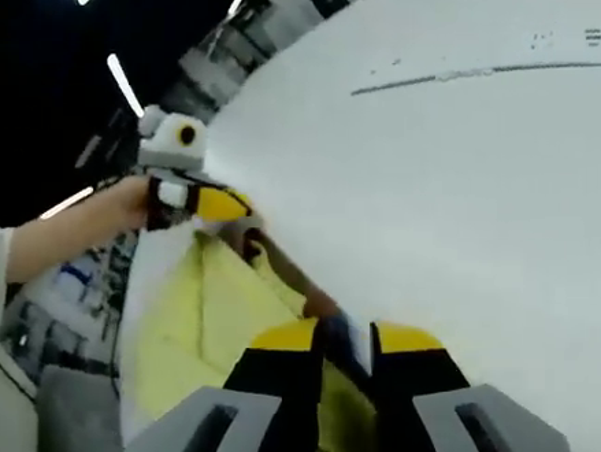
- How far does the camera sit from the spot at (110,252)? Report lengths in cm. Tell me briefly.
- About 488cm.
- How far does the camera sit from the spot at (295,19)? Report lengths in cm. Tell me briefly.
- About 253cm.
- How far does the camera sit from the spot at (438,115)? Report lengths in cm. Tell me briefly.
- About 17cm.
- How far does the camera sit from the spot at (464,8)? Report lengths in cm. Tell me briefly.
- About 23cm.
